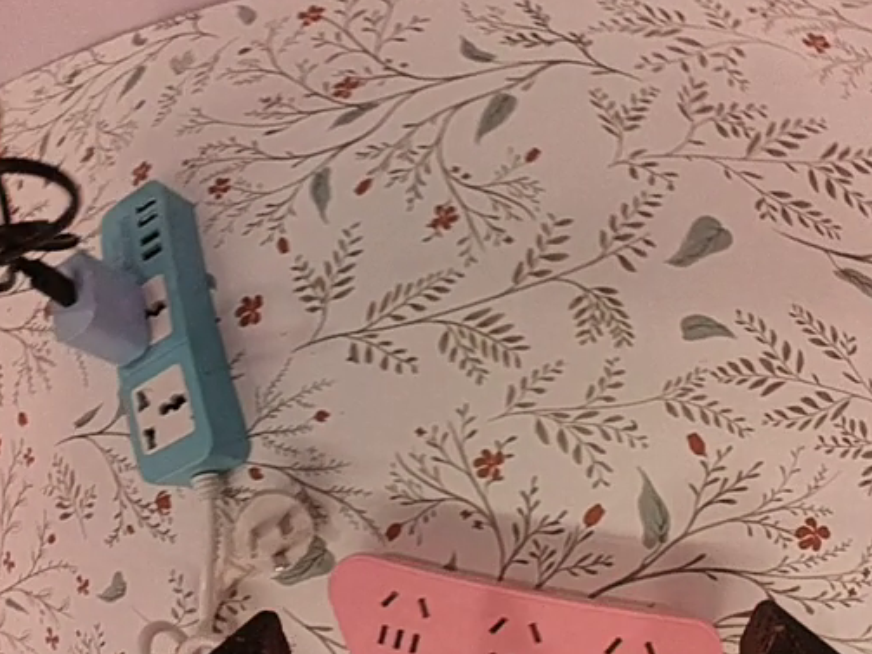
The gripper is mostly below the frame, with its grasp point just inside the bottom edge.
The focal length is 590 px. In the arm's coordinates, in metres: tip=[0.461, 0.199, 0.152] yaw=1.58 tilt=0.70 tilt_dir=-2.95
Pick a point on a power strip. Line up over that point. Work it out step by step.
Power strip: pixel (179, 394)
Going straight down, the gripper lands at: (568, 557)
Offset right in the picture ≈ -0.167 m
Offset up in the picture ≈ 0.068 m
Picture right, in the arm's axes = (cos(yaw), sin(yaw)) = (cos(1.58), sin(1.58)) = (-0.009, 1.000)
Picture up, in the arm's axes = (-sin(yaw), cos(yaw)) = (-1.000, -0.009)
Move = offset right × picture right + offset up × picture up = -0.167 × (-0.009, 1.000) + 0.068 × (-1.000, -0.009) = (-0.066, -0.168) m
Target = tip + move = (0.461, 0.199) + (-0.066, -0.168) = (0.395, 0.031) m
Length of the move = √((-0.066)² + (-0.168)²) = 0.180 m
Lined up before moving (within 0.02 m)? 0.180 ≥ 0.02, so no
